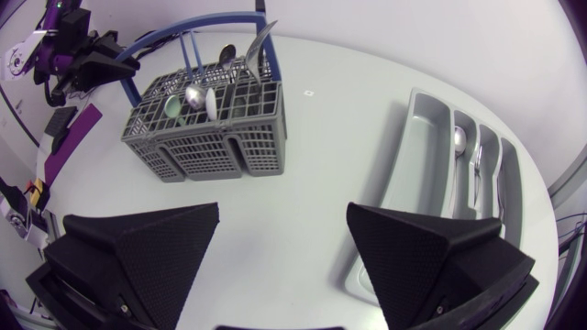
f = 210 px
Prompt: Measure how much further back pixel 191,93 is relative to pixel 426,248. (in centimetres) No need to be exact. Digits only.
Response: 19

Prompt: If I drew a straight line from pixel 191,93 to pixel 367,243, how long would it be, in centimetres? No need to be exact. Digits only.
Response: 25

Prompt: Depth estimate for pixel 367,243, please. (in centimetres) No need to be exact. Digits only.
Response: 8

